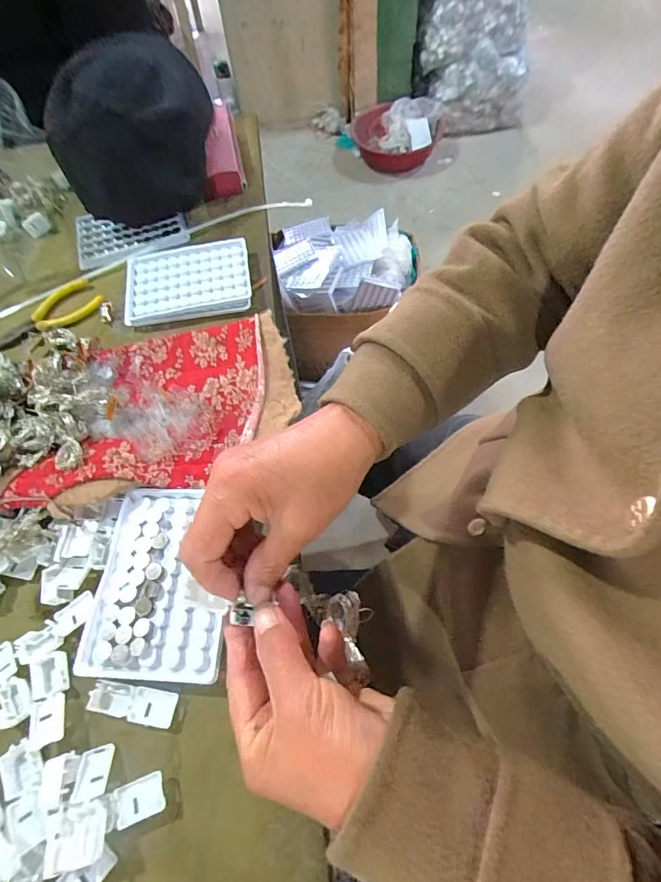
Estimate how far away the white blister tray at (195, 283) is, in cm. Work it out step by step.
Edge pixels: (125, 292), (250, 274)
Real size ≈ 13.4 cm
Size in the image = √((250 - 125)² + (292 - 274)²) = 126 px
Focal length ≈ 440 px
Depth = focal length × real size / size in the image = 440 × 13.4 / 126 = 46.8 cm
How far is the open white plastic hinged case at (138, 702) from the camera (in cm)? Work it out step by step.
Edge pixels: (88, 695), (175, 713)
Real size ≈ 5.6 cm
Size in the image = √((175 - 88)² + (713 - 695)²) = 89 px
Depth = focal length × real size / size in the image = 440 × 5.6 / 89 = 27.7 cm
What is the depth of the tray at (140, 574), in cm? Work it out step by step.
Edge pixels: (149, 488), (149, 682)
Real size ≈ 13.7 cm
Size in the image = 682 - 488 = 194 px
Depth = focal length × real size / size in the image = 440 × 13.7 / 194 = 31.1 cm
